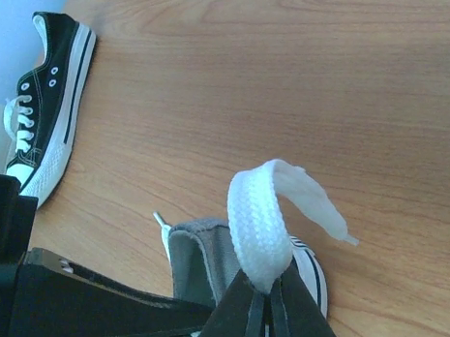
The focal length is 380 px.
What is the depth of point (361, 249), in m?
0.19
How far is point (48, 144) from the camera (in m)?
0.40
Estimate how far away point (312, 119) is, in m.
0.23
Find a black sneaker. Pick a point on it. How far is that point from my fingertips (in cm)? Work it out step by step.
Where the fingertips would meet: pixel (266, 283), depth ≈ 9.5 cm
Black sneaker: pixel (49, 100), depth ≈ 42.7 cm
Ahead = object depth - fingertip depth = 42.7 - 9.5 = 33.2 cm
Right of the fingertips ≈ -24.3 cm
Down from the fingertips ≈ -8.9 cm
Straight-line distance = sqrt(ahead^2 + right^2 + down^2) = sqrt(33.2^2 + (-24.3)^2 + (-8.9)^2) = 42.1 cm
